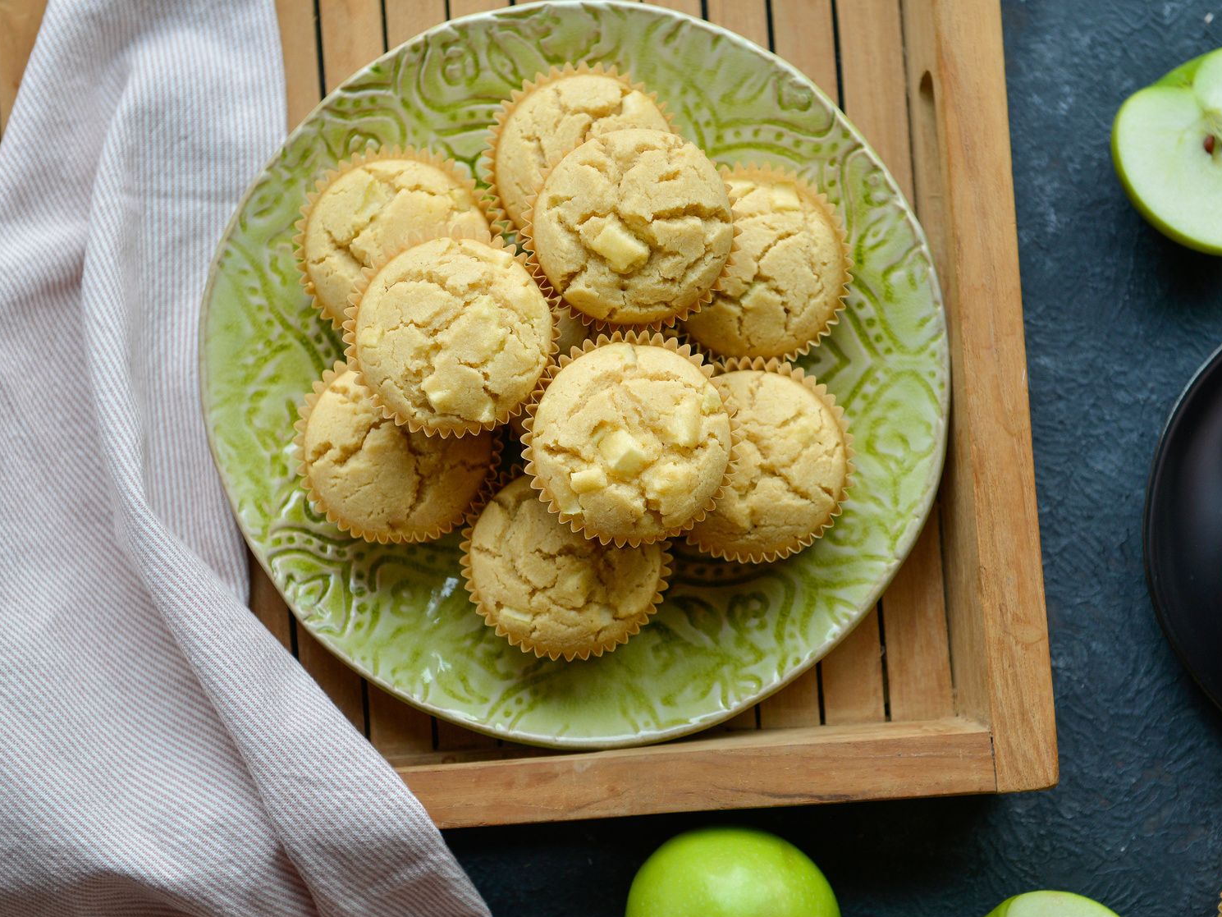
How much distance separates the camera from the spot at pixel (60,247)? Use a full sentence. -> The distance from the camera to the spot at pixel (60,247) is 53.6cm.
Please report the distance between the lens and the muffin on plate at (630,440). Use a full sentence. -> The scene depth at the muffin on plate at (630,440) is 47.0cm.
What's the z-distance of the apple muffin at (632,228) from the camera? Use a full sentence. -> The distance between the lens and the apple muffin at (632,228) is 48.1cm.
Let me check the distance from the spot at pixel (1062,240) to the apple muffin at (632,228). Use a full sentence. -> Going straight from the spot at pixel (1062,240) to the apple muffin at (632,228) covers 18.1cm.
How far away does the spot at pixel (19,667) sit from the point where this was shot? Use a full sentence. -> The scene depth at the spot at pixel (19,667) is 52.1cm.
Where along the depth axis is the spot at pixel (1062,240), counting from the camera? Use a full sentence. -> Seen from the camera, the spot at pixel (1062,240) lies at a depth of 57.9cm.
